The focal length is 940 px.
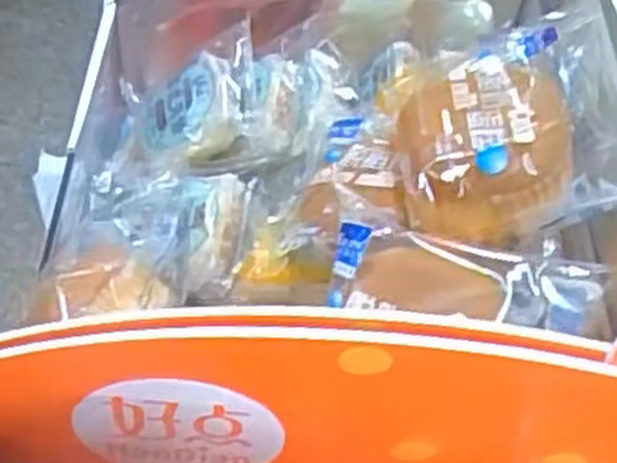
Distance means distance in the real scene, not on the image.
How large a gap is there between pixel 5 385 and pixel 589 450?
17.4 cm

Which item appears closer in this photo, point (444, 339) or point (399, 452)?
point (444, 339)

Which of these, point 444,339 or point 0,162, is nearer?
point 444,339

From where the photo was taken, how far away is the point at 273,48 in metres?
0.538

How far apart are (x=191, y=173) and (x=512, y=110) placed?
191mm

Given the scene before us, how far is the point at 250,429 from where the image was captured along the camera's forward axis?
0.291 meters

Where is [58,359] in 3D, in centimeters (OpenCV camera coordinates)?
(-7.0, 3.6, 26.4)

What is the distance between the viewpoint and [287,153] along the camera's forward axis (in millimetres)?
506

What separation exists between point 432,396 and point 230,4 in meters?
0.343

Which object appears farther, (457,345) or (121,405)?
(121,405)

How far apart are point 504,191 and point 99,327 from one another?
0.602ft

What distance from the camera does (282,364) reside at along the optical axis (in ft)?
0.855

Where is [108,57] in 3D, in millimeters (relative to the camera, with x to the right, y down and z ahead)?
(-122, -106, 563)

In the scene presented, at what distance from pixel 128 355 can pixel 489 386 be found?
9.9 centimetres

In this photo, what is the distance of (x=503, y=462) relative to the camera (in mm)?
303

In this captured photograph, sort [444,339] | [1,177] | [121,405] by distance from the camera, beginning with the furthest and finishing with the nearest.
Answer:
[1,177]
[121,405]
[444,339]

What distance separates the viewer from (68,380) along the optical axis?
0.271m

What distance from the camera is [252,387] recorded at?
0.272 m

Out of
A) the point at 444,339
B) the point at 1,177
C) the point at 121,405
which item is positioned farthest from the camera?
the point at 1,177

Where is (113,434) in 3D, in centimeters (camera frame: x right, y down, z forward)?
(-6.1, 6.3, 29.8)

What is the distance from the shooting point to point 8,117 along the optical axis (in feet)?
5.682

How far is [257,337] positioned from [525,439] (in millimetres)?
93

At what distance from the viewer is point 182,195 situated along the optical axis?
0.490 metres
